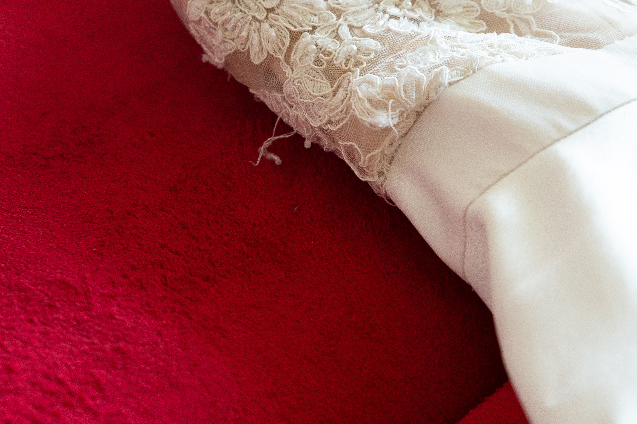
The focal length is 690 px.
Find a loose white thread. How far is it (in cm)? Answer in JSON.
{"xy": [268, 143], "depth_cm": 29.2}
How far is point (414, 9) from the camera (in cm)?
25.7
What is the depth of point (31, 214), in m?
0.27
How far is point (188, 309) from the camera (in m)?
0.25
